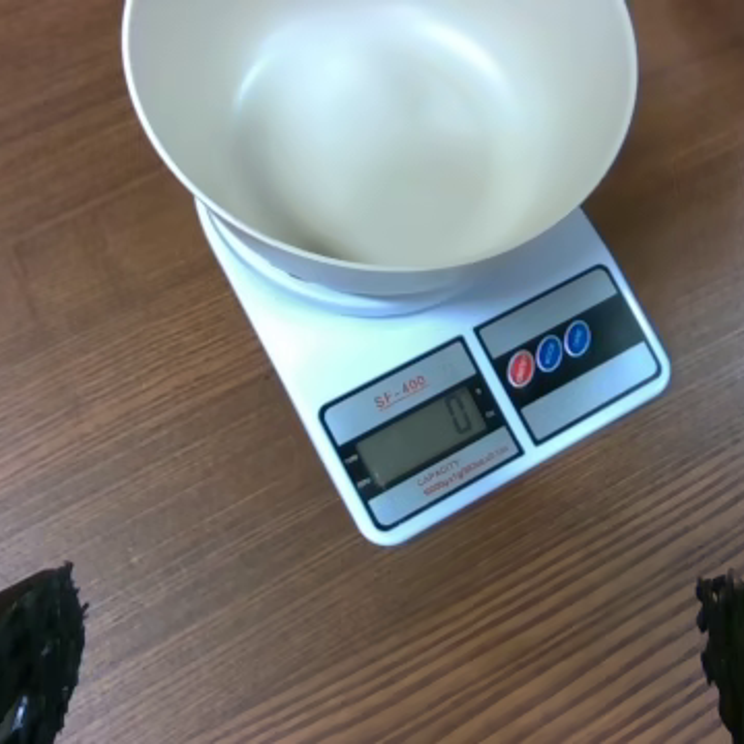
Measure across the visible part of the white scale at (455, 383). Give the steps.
Real size ≈ 15.0 cm
Opposite edges: (283, 383), (588, 222)
Apparent size = sqrt((588 - 283)^2 + (383 - 222)^2) = 345 px
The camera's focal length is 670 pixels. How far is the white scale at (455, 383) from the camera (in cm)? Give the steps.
Distance = focal length * real size / apparent size = 670 * 15.0 / 345 = 29.1 cm
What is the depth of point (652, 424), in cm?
30.1
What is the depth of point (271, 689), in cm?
26.0
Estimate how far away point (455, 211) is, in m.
0.274
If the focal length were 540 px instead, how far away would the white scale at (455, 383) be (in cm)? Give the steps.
Distance = focal length * real size / apparent size = 540 * 15.0 / 345 = 23.5 cm
